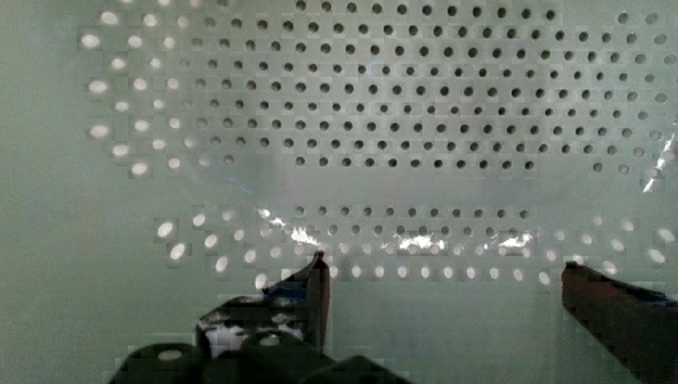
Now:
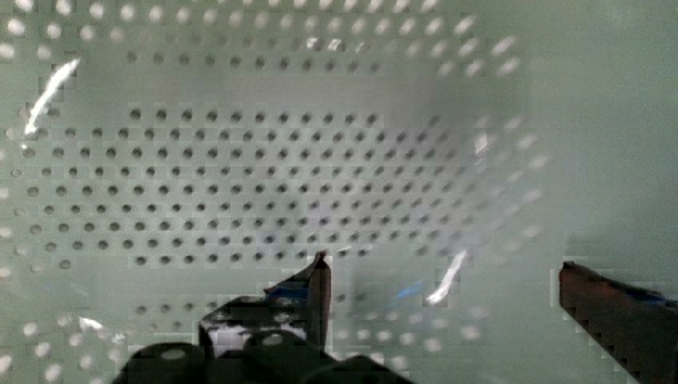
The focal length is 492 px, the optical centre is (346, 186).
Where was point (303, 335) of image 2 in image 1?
on the gripper
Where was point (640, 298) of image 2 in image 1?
on the gripper
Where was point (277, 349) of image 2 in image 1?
on the gripper
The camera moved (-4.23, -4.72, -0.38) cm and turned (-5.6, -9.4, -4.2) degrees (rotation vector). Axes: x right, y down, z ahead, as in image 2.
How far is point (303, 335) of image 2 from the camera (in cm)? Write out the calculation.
Match in image 1: it moves with the camera, so can't triangulate
Depth: about 10.8 cm
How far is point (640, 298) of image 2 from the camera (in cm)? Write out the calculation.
Match in image 1: it moves with the camera, so can't triangulate
Depth: about 13.0 cm
